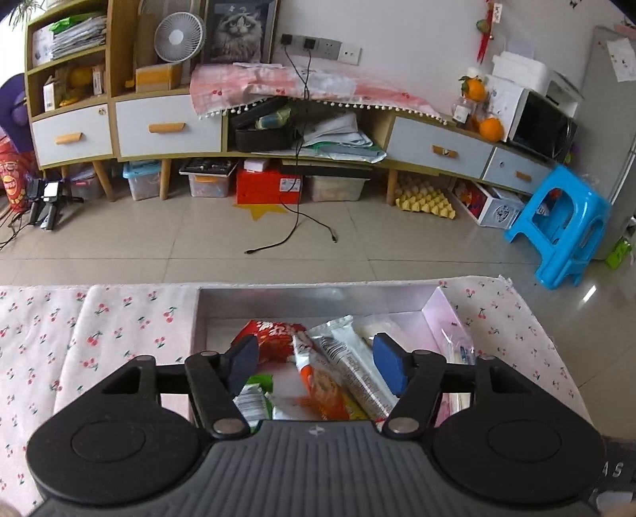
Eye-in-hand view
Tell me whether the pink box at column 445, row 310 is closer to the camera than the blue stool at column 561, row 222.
yes

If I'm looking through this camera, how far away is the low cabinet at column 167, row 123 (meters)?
The low cabinet at column 167, row 123 sits about 0.737m away.

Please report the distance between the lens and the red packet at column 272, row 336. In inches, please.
Depth: 9.2in.

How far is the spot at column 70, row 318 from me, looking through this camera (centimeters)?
I'd estimate 23.1cm.

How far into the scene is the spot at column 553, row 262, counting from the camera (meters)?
It's roughly 0.910m from the lens.

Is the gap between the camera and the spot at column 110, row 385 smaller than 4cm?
no

